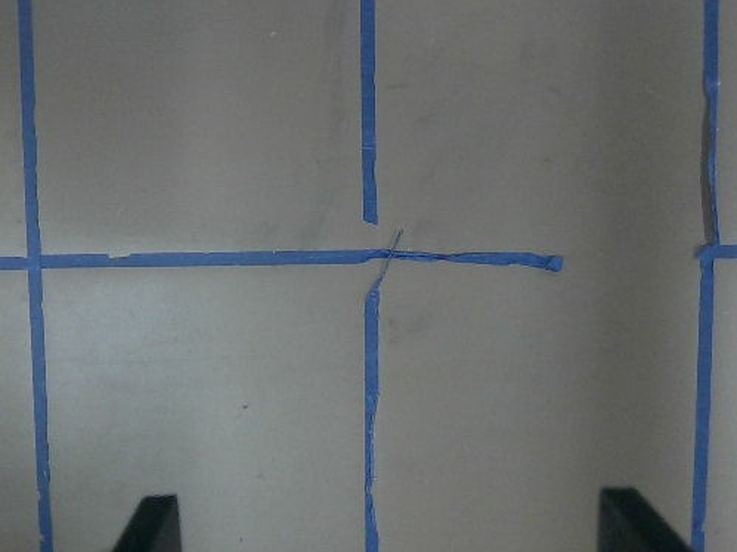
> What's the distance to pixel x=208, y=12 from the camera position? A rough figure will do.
roughly 47 centimetres
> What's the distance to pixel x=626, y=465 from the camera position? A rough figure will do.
roughly 51 centimetres
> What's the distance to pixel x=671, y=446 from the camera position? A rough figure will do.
roughly 51 centimetres
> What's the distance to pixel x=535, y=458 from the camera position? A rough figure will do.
roughly 51 centimetres
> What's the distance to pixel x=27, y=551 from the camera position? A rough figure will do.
roughly 50 centimetres
